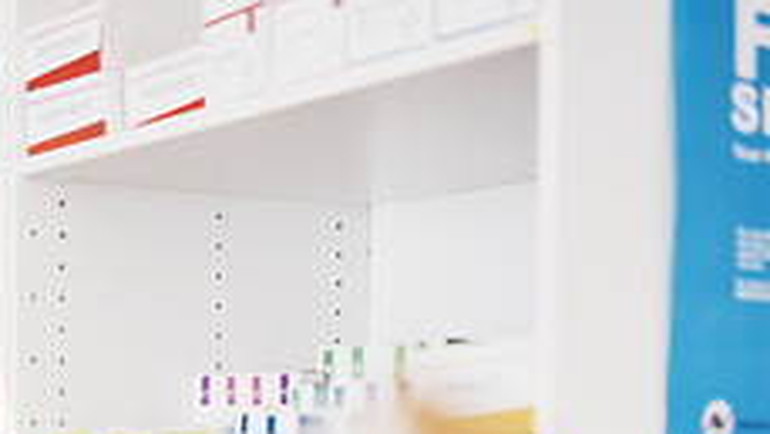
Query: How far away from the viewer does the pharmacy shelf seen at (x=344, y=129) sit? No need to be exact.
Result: Around 2.32 m
